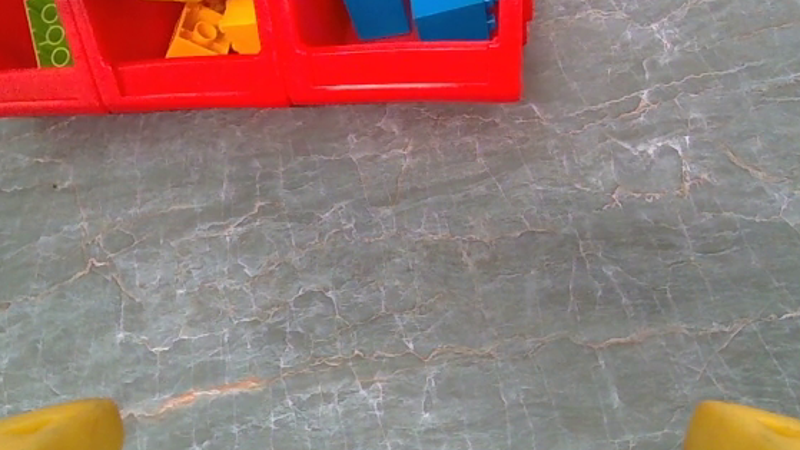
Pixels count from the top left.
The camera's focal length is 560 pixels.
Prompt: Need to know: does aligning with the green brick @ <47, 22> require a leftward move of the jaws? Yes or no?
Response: yes

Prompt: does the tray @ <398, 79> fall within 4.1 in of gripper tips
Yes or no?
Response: no

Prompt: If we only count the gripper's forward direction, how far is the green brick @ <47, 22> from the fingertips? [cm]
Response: 31.7

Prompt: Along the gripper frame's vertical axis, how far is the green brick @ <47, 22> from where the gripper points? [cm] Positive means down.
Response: -2.8

